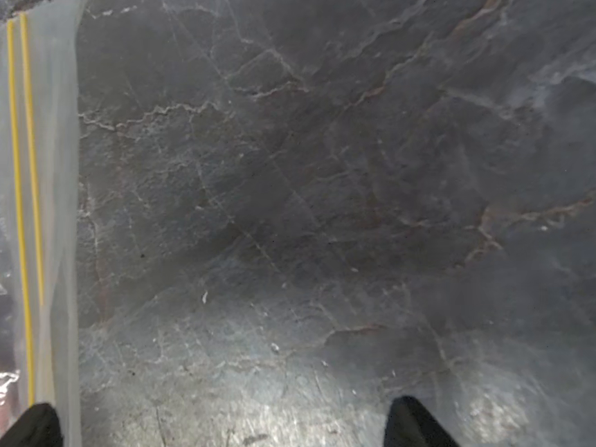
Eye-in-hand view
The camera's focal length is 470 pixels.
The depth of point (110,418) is 0.145 meters.
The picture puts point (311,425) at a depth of 0.137 meters.
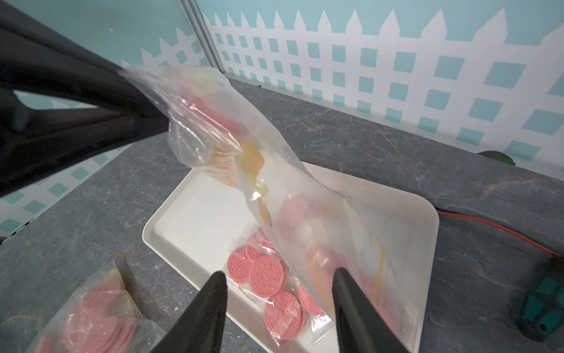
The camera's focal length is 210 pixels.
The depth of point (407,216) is 0.285 meters.
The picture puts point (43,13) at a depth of 0.415 meters.
